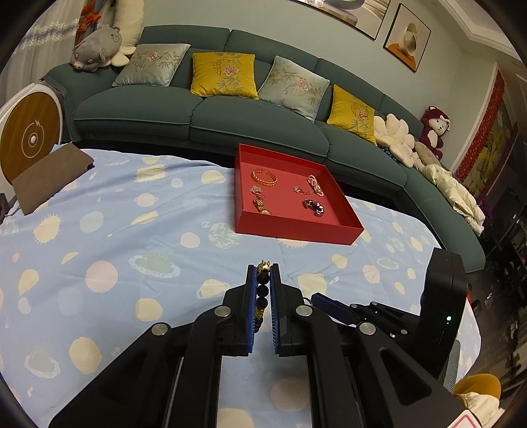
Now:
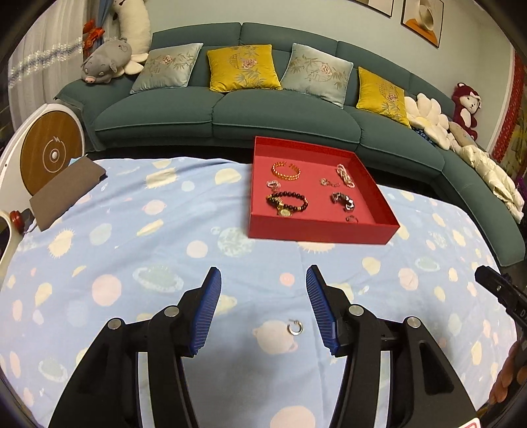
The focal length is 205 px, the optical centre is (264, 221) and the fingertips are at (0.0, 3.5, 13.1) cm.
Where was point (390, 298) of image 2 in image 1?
[357, 287]
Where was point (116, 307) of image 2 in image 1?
[112, 294]
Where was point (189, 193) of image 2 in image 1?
[178, 189]
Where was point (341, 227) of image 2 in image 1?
[314, 227]
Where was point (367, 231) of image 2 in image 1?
[335, 232]
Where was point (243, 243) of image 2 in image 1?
[231, 237]
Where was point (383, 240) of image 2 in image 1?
[349, 241]
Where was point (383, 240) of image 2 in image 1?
[349, 240]
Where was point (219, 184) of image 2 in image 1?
[205, 184]
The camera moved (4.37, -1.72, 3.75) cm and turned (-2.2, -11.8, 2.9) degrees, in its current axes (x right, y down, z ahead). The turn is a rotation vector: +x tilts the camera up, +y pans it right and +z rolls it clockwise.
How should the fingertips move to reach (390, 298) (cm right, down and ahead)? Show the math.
Same point in image 1: (357, 287)
Lens distortion: too large to triangulate
Estimated depth ≈ 23.8 cm
Right of the camera ≈ 18.0 cm
Down from the camera ≈ 11.0 cm
Offset = (right, down, depth) - fingertips = (18.0, 11.0, 23.8) - (0.0, 3.5, 13.1) = (18.0, 7.5, 10.7) cm
If I closed now, would that point be between the fingertips? no
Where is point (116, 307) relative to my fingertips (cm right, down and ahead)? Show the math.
Same point in image 1: (112, 294)
Lens distortion: too large to triangulate
Estimated depth ≈ 18.1 cm
Right of the camera ≈ -17.9 cm
Down from the camera ≈ 10.4 cm
Offset = (right, down, depth) - fingertips = (-17.9, 10.4, 18.1) - (0.0, 3.5, 13.1) = (-17.9, 6.9, 5.0) cm
If I closed now, would that point be between the fingertips? no
